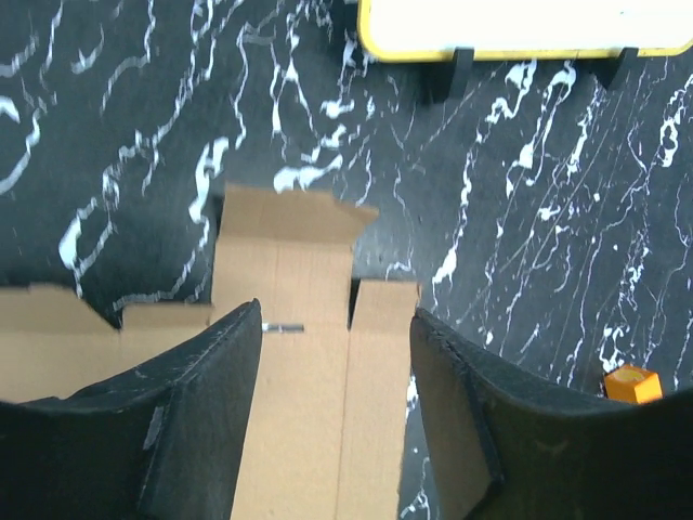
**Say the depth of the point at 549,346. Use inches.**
13.7 in

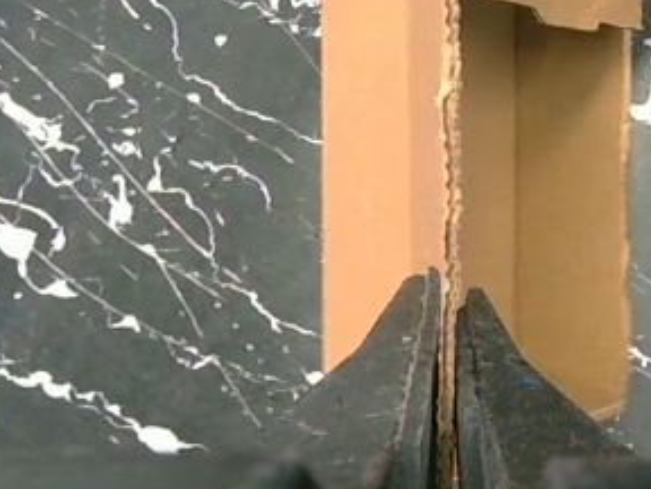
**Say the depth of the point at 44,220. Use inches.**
15.6 in

